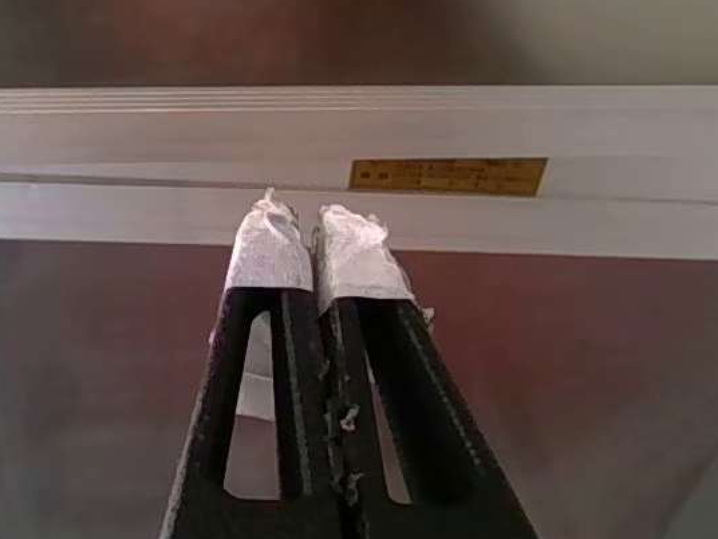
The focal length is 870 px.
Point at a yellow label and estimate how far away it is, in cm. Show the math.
Pixel: (449, 174)
Edges: (348, 179), (543, 177)
Span in pixels = √((543 − 348)² + (179 − 177)²) = 195 px
Real span ≈ 8.8 cm
Depth = focal length × real span / span in pixels = 870 × 8.8 / 195 = 39.3 cm
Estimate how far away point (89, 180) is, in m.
0.39
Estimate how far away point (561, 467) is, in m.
0.53
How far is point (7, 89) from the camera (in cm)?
37.2
